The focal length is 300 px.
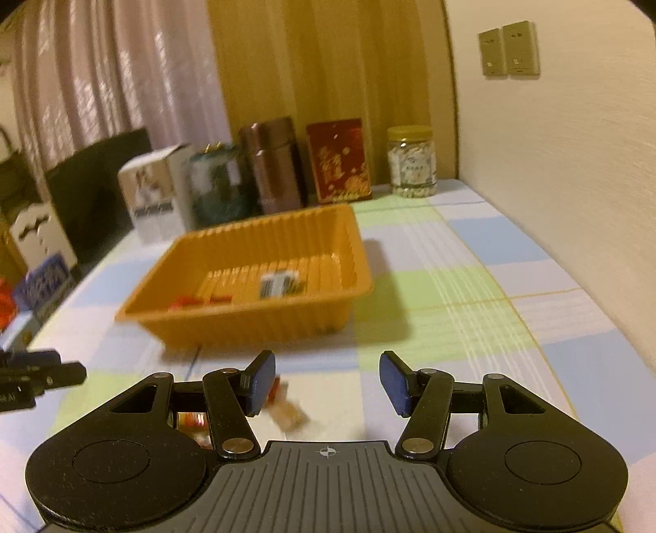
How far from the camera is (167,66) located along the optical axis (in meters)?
1.09

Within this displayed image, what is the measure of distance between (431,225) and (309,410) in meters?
0.36

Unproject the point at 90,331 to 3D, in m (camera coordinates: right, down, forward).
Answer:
(-0.360, 0.074, 0.362)

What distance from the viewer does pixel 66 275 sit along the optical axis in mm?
750

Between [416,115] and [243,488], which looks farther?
[416,115]

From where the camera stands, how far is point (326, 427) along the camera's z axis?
218mm

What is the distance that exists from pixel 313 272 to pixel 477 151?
0.43m

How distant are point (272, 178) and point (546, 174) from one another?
0.47 meters

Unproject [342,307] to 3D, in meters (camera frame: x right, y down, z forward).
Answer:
(0.013, 0.022, 0.273)

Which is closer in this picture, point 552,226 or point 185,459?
point 185,459

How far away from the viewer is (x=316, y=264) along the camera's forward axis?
42.1cm

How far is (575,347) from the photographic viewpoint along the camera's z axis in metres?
0.22

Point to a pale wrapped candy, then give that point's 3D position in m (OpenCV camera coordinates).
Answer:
(289,412), at (-0.029, 0.100, 0.222)

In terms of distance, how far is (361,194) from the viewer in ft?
1.93

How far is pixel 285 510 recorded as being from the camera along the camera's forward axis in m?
0.04

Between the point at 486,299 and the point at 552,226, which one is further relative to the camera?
the point at 552,226

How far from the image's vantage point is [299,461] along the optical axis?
4.9 centimetres

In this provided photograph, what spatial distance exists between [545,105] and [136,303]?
22.55 inches
